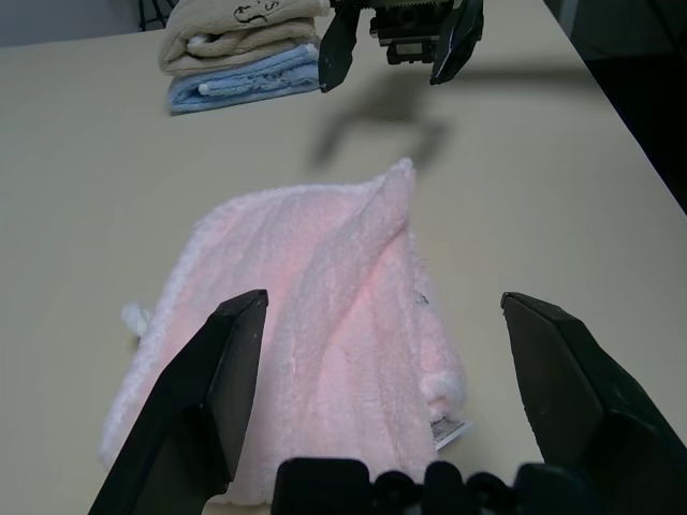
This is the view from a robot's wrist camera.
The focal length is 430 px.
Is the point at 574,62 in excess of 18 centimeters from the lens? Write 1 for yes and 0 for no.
1
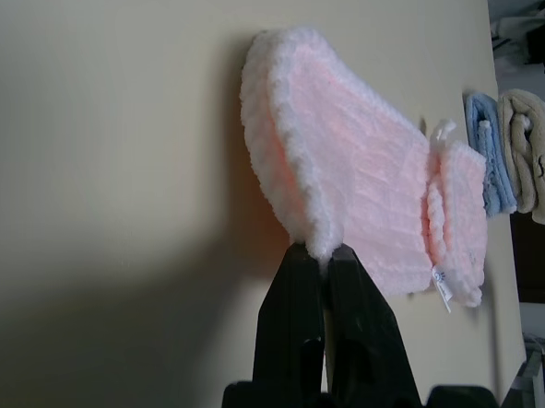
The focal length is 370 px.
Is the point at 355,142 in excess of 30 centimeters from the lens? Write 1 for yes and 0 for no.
0
